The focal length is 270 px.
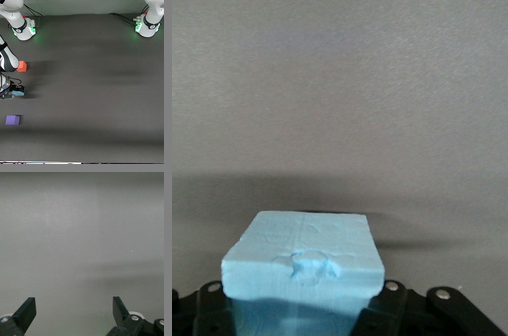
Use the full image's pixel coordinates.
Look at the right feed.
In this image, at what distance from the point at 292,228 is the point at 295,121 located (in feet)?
0.227

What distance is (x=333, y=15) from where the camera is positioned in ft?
0.521

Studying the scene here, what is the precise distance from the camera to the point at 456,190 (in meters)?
0.173

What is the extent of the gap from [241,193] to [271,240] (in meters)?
0.069

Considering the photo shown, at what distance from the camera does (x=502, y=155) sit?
169 mm

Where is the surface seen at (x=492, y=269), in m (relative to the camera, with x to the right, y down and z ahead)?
(0.098, 0.065, 0.180)

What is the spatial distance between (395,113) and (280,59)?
0.254 ft

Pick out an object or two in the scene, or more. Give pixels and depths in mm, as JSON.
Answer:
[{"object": "blue block", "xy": [305, 264], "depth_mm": 102}]

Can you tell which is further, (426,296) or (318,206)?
(318,206)

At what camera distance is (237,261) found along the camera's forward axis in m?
0.098

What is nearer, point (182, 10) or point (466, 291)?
point (182, 10)

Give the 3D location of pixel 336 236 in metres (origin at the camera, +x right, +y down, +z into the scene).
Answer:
(-0.002, 0.032, 0.128)

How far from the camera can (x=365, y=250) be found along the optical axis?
0.117 metres

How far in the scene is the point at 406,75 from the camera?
6.43 inches

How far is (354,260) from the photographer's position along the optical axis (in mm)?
108

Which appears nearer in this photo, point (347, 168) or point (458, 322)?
point (458, 322)

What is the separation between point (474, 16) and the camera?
15.8cm
